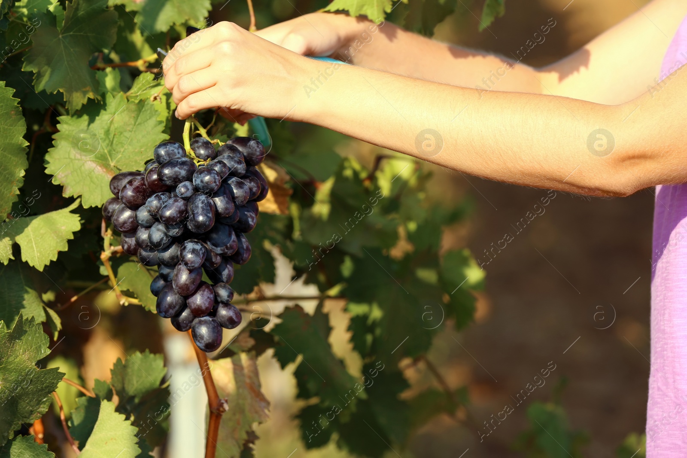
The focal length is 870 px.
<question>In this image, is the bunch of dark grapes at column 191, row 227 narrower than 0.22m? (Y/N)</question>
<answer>Y</answer>
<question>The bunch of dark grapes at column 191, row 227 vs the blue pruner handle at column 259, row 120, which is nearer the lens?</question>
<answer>bunch of dark grapes</answer>
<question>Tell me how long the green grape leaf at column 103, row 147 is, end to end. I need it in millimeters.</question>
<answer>122</answer>
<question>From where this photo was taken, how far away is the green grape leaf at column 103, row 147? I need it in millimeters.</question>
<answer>859</answer>
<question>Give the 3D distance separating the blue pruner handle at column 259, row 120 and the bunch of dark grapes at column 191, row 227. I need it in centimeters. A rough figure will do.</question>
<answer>25</answer>
